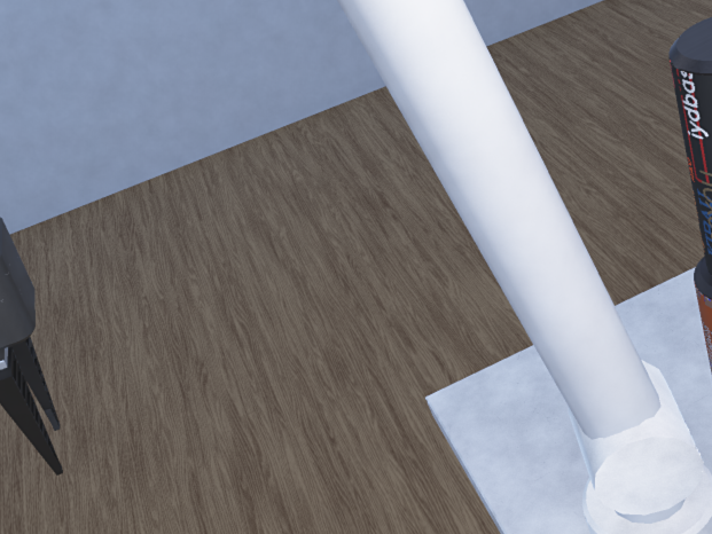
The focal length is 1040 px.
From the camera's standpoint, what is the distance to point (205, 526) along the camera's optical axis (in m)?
2.339

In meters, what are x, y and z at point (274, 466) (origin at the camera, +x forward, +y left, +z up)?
(2.418, 0.189, -0.465)

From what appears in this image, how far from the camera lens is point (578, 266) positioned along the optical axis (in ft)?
2.172

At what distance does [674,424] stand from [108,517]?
1.976 m

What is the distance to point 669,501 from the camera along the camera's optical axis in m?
0.759

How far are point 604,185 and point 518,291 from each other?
2291 millimetres

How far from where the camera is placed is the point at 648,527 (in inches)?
31.07

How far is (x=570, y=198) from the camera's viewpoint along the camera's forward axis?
9.428 feet

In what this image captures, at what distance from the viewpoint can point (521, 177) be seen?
2.027ft

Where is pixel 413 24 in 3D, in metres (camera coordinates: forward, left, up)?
(0.556, -0.031, 0.130)

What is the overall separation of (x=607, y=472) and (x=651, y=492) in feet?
0.138

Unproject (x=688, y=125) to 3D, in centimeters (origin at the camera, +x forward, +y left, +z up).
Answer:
(48.9, -15.6, 6.7)

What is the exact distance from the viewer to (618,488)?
74.9 cm

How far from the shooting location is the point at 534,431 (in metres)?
0.954

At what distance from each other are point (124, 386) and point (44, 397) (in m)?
2.167

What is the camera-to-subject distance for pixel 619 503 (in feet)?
2.486
